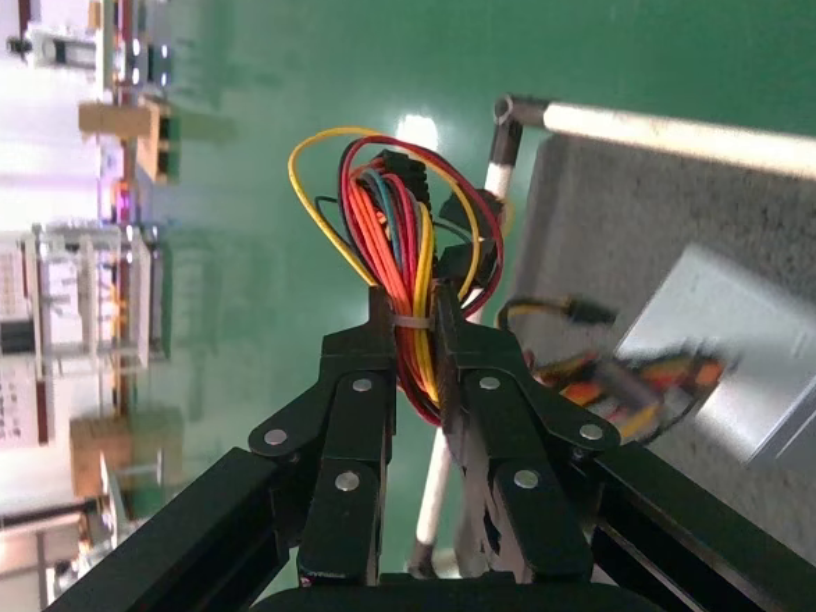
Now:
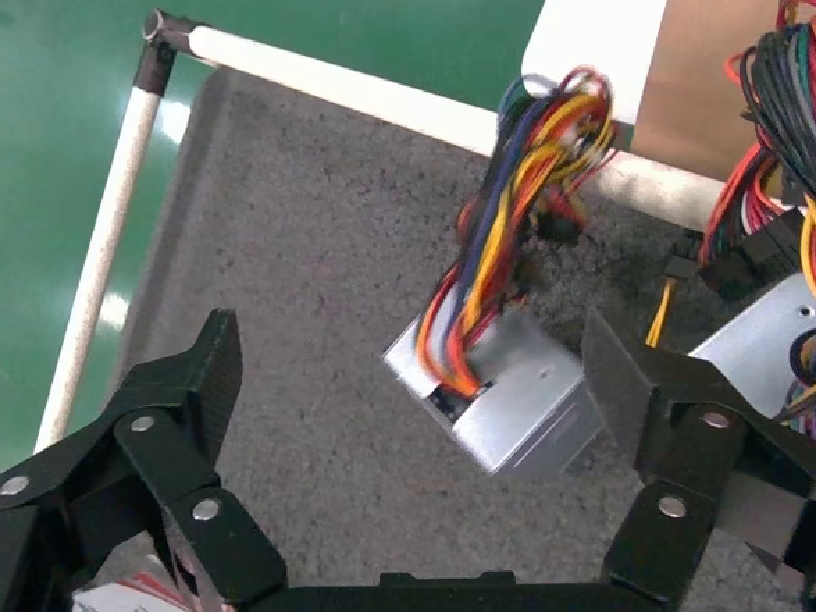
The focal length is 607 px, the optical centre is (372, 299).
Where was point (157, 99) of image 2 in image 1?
[510, 168]
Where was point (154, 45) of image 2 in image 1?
[506, 125]
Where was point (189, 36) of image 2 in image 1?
[543, 116]
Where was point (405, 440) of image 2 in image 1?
out of view
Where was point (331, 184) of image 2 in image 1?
[701, 228]
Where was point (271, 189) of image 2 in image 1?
[631, 237]
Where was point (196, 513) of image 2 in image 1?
on the gripper
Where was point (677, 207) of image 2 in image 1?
out of view
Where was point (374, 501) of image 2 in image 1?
[792, 535]
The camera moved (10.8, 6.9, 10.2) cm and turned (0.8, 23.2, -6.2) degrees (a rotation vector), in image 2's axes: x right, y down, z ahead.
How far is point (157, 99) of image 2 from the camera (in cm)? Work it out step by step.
In image 1: (510, 168)
Lens distortion: small
Corrected for the turn = (510, 168) rotated by (-0.8, -23.2, 6.2) degrees = (274, 181)
Shift in x = 274 - 157 = 117 px
Pixels from centre = 274 - 372 = -98 px
Depth = (focal length * move right - pixels from centre * move ahead) / shift = (607 * 10.8 - (-98) * 10.2) / 117 = (6555.6 - (-999.6)) / 117 = 7555.2 / 117 = 64.6 cm
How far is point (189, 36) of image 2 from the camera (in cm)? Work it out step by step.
In image 1: (543, 116)
Lens distortion: small
Corrected for the turn = (543, 116) rotated by (-0.8, -23.2, 6.2) degrees = (310, 137)
Shift in x = 310 - 189 = 121 px
Pixels from centre = 310 - 372 = -62 px
Depth = (focal length * move right - pixels from centre * move ahead) / shift = (607 * 10.8 - (-62) * 10.2) / 121 = (6555.6 - (-632.4)) / 121 = 7188 / 121 = 59.4 cm
